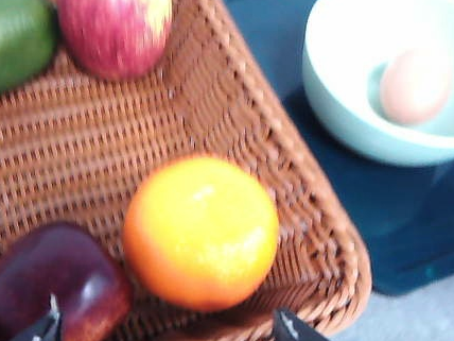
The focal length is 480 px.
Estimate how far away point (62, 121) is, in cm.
31.3
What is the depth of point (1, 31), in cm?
27.5
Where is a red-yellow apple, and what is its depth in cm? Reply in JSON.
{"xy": [115, 13], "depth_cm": 27.3}
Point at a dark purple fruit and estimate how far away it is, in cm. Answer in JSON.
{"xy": [58, 259], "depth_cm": 20.3}
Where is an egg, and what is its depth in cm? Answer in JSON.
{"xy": [417, 81], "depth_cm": 32.1}
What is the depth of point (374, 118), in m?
0.271
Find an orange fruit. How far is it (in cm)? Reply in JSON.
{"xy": [199, 224], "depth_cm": 21.9}
